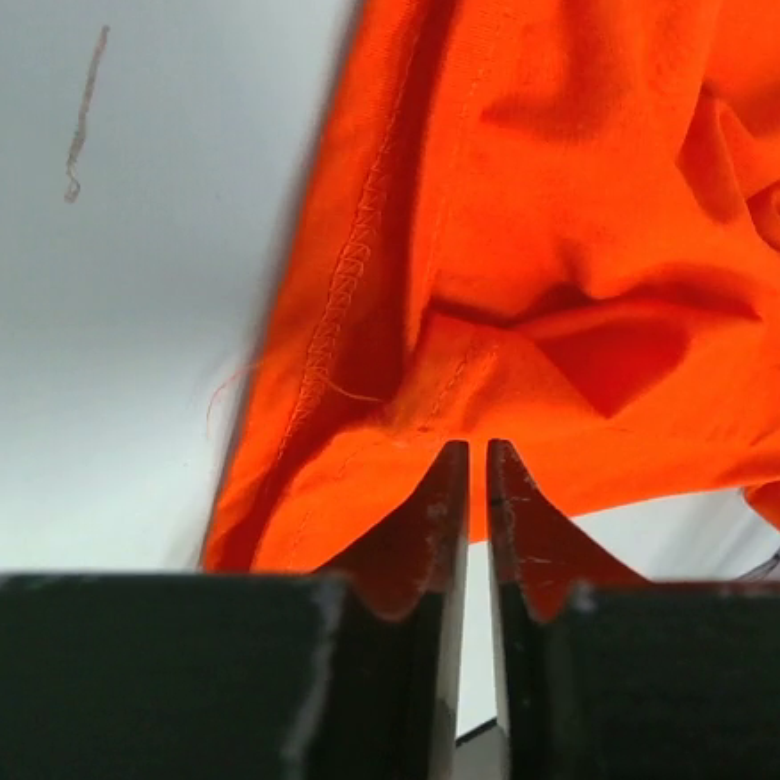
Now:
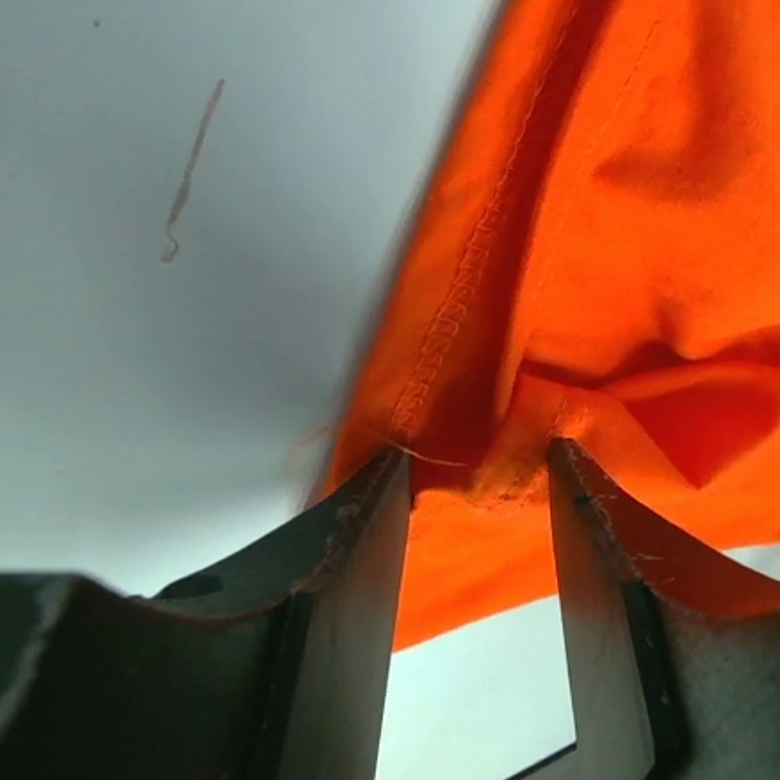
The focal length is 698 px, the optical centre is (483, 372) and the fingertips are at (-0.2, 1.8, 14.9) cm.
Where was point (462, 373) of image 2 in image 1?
[369, 310]
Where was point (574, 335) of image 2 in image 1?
[480, 276]
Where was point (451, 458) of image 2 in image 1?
[367, 393]
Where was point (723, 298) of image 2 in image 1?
[618, 238]
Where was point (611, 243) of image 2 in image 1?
[502, 184]
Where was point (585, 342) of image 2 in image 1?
[492, 283]
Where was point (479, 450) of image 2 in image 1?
[393, 385]
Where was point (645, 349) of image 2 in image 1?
[555, 291]
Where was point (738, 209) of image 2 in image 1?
[617, 147]
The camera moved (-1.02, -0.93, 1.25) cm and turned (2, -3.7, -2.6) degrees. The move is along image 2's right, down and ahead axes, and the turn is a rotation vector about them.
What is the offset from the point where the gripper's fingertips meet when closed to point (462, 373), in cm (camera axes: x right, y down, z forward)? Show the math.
Match in image 1: (369, 310)
Lens distortion: small
With the camera's turn undone = (369, 310) rotated by (-2, 3.7, 2.6) degrees = (417, 331)
Parallax in x = 417 − 462 = -45 px
Pixels from centre = 417 − 483 = -66 px
Depth = (focal length × move right − pixels from centre × move ahead) / parallax = (698 × (-1.02) − (-66) × 1.25) / (-45) = (-711.96 − (-82.5)) / (-45) = -629.46 / (-45) = 14.0 cm
Right of the camera = (x − centre x) × depth / focal length = (462 − 483) × 14.0 / 698 = -0.4 cm
Down from the camera = (y − centre y) × depth / focal length = (373 − 372) × 14.0 / 698 = 0.0 cm
From the fingertips = (right, down, depth) − fingertips = (-0.4, 0.0, 14.0) − (-0.2, 1.8, 14.9) = (-0.2, -1.8, -0.9) cm
Between the fingers? no
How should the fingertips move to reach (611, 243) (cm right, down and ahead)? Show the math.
Match in image 1: (502, 184)
Lens distortion: small
With the camera's turn undone = (502, 184) rotated by (-2, 3.7, 2.6) degrees = (555, 211)
Parallax in x = 555 − 611 = -56 px
Pixels from centre = 555 − 483 = 72 px
Depth = (focal length × move right − pixels from centre × move ahead) / parallax = (698 × (-1.02) − 72 × 1.25) / (-56) = (-711.96 − 90) / (-56) = -801.96 / (-56) = 14.3 cm
Right of the camera = (x − centre x) × depth / focal length = (611 − 483) × 14.3 / 698 = 2.6 cm
Down from the camera = (y − centre y) × depth / focal length = (243 − 372) × 14.3 / 698 = -2.6 cm
From the fingertips = (right, down, depth) − fingertips = (2.6, -2.6, 14.3) − (-0.2, 1.8, 14.9) = (2.8, -4.4, -0.6) cm
Between the fingers? no
